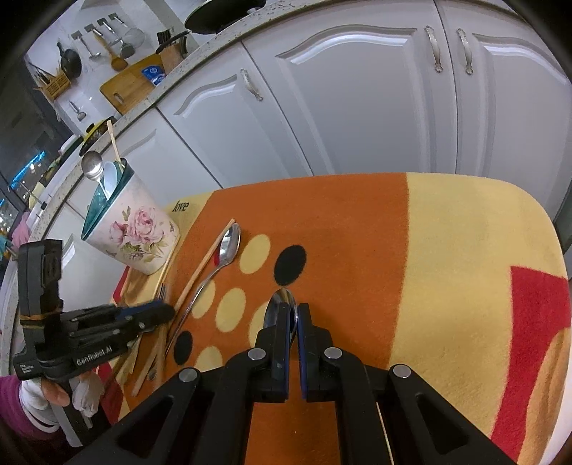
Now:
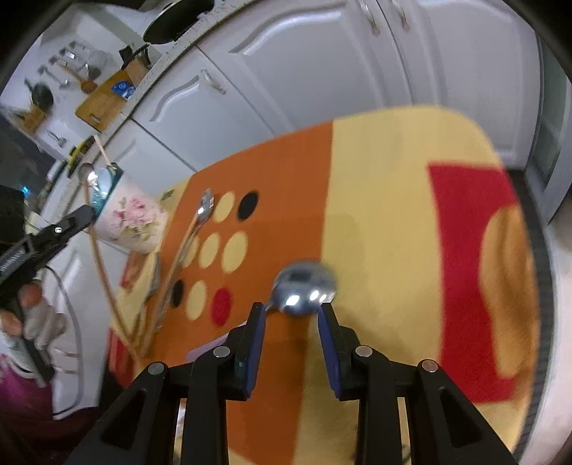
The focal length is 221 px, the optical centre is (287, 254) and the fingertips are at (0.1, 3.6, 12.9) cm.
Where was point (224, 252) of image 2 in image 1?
[252, 322]
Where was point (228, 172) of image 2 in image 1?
[262, 205]
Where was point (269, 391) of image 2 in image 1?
out of view
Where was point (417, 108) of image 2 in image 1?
[494, 182]
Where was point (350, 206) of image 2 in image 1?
[426, 304]
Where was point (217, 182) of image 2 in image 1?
[246, 215]
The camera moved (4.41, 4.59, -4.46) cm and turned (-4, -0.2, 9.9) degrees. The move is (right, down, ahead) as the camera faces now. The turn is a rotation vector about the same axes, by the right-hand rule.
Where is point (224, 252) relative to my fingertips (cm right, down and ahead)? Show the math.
Match in image 1: (252, 322)
Lens distortion: small
Corrected for the turn = (252, 322) rotated by (4, 0.2, -9.9) degrees = (264, 310)
Shift in y = 310 − 252 = 58 px
Pixels from centre = 310 − 254 = 56 px
Depth = (focal length × move down − pixels from centre × move ahead) ÷ shift = (221 × 4.59 − 56 × (-4.46)) ÷ 58 = (1014.39 − (-249.76)) ÷ 58 = 1264.15 ÷ 58 = 21.8 cm
Right of the camera ≈ -6.4 cm
Down from the camera ≈ -0.2 cm
From the fingertips = (right, down, depth) − fingertips = (-6.4, -0.2, 21.8) − (0.1, 3.6, 12.9) = (-6.5, -3.8, 8.9) cm
Would the fingertips close on that exact spot? no
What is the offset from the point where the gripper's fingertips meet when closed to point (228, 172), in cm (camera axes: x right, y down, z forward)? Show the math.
Match in image 1: (262, 205)
Lens distortion: too large to triangulate
Depth ≈ 27.9 cm
Right of the camera ≈ -8.1 cm
Down from the camera ≈ -11.1 cm
From the fingertips = (right, down, depth) − fingertips = (-8.1, -11.1, 27.9) − (0.1, 3.6, 12.9) = (-8.2, -14.7, 15.0) cm
Would the fingertips close on that exact spot? no
